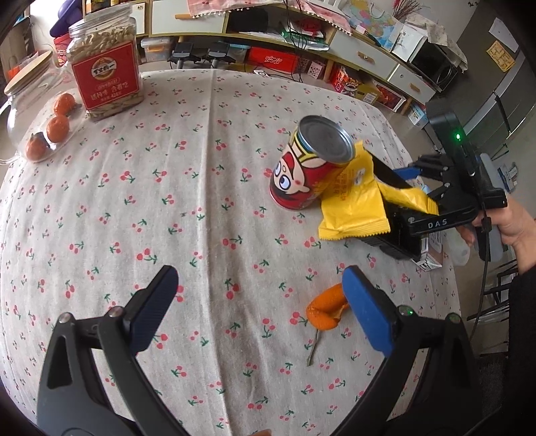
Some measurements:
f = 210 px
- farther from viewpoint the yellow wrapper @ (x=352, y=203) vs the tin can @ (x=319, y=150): yellow wrapper
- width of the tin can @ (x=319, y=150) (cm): 4.7
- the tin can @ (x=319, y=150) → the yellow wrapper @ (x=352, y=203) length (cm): 7.0
